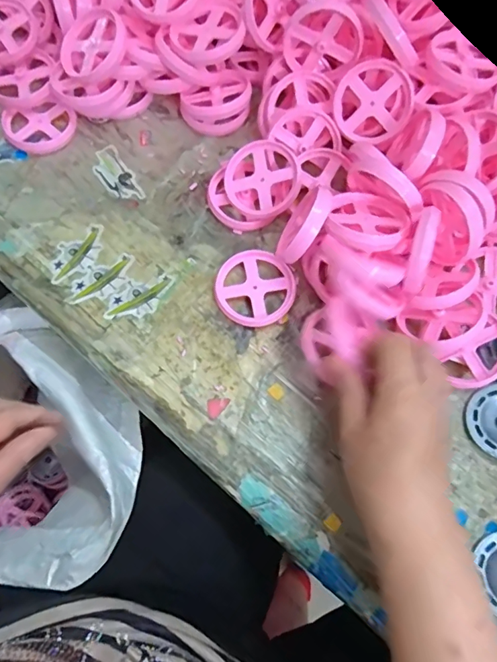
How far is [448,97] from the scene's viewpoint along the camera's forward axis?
40.6 cm

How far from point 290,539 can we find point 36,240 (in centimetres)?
31.7

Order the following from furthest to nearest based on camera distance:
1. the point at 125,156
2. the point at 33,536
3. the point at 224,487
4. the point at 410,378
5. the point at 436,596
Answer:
1. the point at 125,156
2. the point at 33,536
3. the point at 224,487
4. the point at 410,378
5. the point at 436,596

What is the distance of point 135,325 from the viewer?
15.06 inches

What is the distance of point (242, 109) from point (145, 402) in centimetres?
27.9

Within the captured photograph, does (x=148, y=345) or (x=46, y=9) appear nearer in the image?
(x=148, y=345)

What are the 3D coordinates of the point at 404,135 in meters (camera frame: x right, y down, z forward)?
(0.134, -0.168, 0.408)

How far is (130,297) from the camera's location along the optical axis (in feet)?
1.284

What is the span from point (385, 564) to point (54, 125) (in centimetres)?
45.1

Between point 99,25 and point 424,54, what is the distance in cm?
28.6

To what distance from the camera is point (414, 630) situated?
9.22 inches

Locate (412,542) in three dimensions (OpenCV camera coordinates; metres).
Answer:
(0.085, 0.109, 0.245)

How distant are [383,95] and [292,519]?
347 mm

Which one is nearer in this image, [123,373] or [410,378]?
[410,378]

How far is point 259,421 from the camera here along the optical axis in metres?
0.358

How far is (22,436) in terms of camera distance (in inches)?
13.51

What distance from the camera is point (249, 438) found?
0.353m

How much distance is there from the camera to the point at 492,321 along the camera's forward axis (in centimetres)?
36.6

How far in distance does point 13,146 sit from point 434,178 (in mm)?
372

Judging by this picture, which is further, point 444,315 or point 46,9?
point 46,9

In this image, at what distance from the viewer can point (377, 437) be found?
279mm

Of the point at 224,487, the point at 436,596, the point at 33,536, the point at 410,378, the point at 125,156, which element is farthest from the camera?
the point at 125,156

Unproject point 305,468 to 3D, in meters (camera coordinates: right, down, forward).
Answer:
(0.042, 0.100, 0.346)
